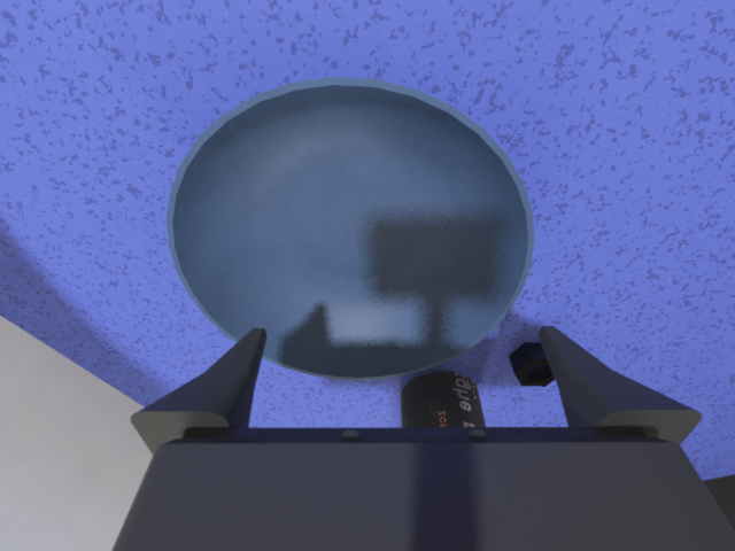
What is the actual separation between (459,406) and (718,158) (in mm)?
219

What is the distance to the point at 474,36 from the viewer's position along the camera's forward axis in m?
0.190

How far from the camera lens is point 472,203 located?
22.4cm

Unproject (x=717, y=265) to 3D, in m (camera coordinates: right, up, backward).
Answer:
(0.226, 0.006, -0.266)

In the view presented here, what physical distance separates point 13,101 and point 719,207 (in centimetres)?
39.4

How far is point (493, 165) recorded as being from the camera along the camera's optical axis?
19.0 cm

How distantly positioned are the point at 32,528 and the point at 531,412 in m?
0.509

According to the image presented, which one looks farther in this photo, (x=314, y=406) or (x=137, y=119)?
(x=314, y=406)

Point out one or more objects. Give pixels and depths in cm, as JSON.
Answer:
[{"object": "bowl", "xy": [350, 227], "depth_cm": 25.1}, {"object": "nut", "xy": [528, 358], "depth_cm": 30.4}]

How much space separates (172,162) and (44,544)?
1.467 ft

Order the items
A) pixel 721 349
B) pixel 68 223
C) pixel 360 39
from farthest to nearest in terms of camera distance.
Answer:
pixel 721 349
pixel 68 223
pixel 360 39

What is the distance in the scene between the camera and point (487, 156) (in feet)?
0.613

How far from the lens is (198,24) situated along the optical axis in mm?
190

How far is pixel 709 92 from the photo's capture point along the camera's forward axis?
202 mm

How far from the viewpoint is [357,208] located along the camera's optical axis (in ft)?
0.796

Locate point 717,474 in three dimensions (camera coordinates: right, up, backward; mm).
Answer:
(367, -209, -431)

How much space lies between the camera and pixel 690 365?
0.326 meters

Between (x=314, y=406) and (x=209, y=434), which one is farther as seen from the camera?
(x=314, y=406)
